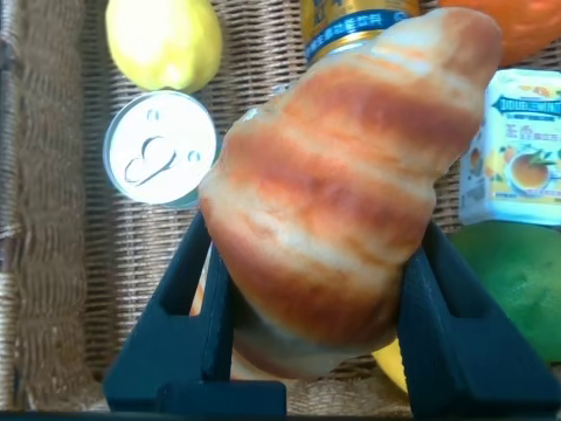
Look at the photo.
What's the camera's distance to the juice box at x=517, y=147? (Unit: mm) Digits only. 192
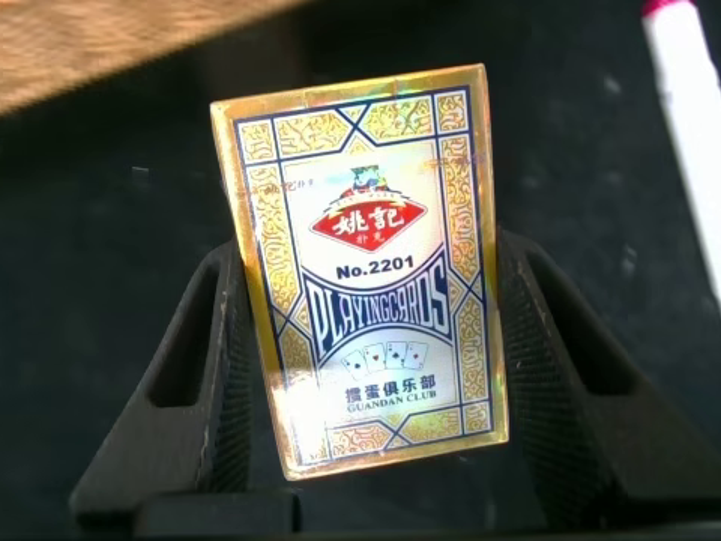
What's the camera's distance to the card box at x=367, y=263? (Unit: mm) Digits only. 108
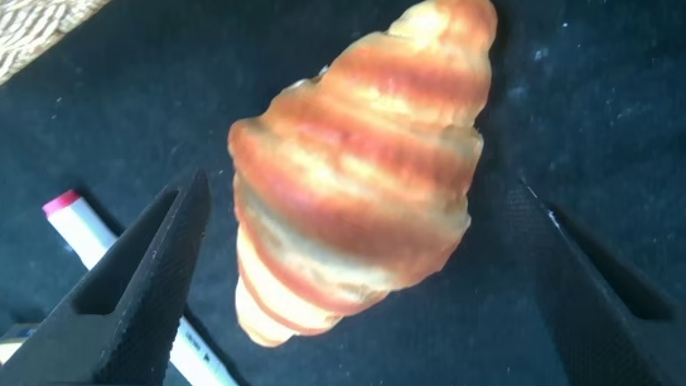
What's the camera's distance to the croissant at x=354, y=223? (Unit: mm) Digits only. 116
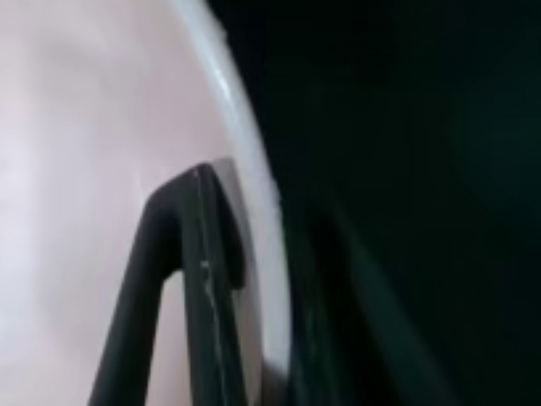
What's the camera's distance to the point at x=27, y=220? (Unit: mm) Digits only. 146
